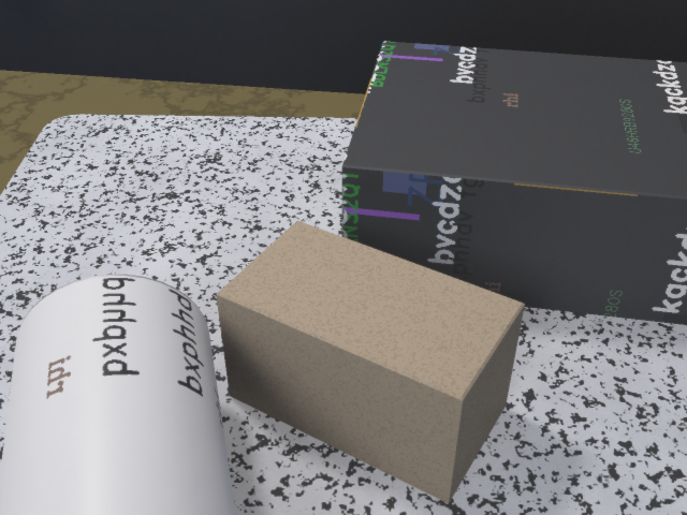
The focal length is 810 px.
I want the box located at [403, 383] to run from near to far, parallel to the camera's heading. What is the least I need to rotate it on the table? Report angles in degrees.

59 degrees

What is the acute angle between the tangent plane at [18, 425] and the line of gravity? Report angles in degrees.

44 degrees

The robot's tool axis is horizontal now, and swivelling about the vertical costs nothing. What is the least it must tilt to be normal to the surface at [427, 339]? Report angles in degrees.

90 degrees

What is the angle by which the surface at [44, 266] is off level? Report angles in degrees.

0 degrees

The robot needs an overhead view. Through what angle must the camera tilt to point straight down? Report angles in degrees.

51 degrees

